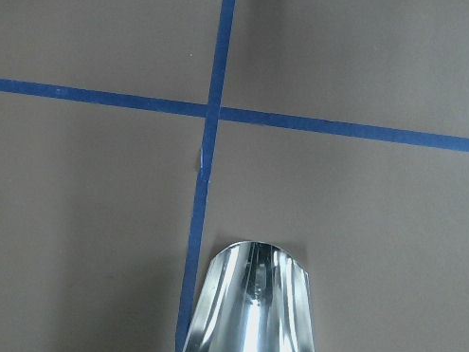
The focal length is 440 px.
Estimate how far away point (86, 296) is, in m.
0.346
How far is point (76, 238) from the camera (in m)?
0.346
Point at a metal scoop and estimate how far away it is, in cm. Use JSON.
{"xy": [249, 344], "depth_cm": 31.3}
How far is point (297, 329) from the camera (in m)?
0.317
